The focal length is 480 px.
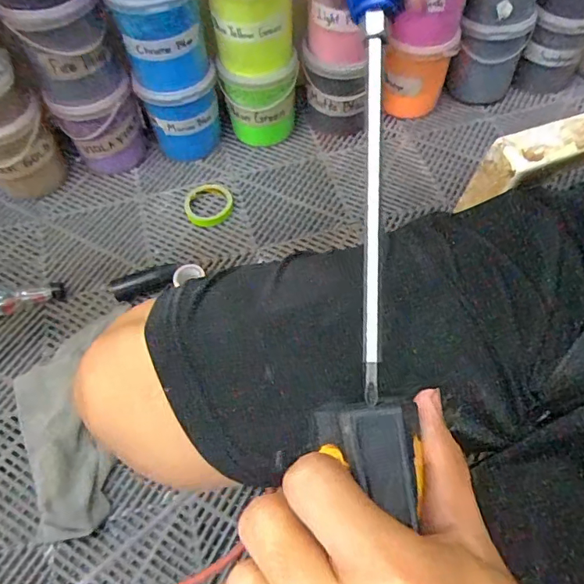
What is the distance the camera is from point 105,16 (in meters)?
0.786

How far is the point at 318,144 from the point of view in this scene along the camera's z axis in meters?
1.047

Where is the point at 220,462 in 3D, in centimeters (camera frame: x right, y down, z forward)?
(-3.5, 8.3, 23.4)

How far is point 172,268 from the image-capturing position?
0.869 metres

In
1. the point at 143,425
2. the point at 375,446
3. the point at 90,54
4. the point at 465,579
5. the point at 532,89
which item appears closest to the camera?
the point at 465,579

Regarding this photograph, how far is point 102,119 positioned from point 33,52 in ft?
0.518

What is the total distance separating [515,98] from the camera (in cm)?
110.1

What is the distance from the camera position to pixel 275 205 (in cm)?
96.6

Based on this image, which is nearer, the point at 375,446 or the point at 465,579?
the point at 465,579

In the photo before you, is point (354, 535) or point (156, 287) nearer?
point (354, 535)

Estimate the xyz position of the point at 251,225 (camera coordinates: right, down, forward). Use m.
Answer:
(-0.080, -0.131, 0.941)

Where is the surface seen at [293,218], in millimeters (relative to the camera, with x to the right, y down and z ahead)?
(4, -146, 948)

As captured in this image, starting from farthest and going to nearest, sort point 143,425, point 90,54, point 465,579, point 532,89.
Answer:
point 532,89
point 90,54
point 143,425
point 465,579

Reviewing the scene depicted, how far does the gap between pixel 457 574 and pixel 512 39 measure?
3.597ft

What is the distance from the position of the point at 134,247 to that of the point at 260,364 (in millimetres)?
745

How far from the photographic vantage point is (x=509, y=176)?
1.301 ft

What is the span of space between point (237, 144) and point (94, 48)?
1.077 feet

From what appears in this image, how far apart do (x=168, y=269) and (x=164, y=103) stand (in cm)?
32.4

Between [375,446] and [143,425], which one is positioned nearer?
[375,446]

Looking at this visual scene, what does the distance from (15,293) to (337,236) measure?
596 mm

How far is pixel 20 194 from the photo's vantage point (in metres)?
0.996

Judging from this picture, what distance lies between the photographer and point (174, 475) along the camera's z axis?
0.244m

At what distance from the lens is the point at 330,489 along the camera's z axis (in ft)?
0.472
